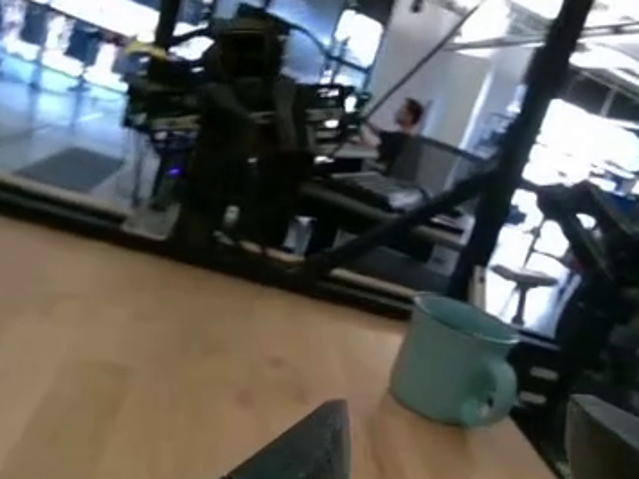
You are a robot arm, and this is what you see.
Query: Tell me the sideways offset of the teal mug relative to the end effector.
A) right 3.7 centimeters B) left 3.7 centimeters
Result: A)
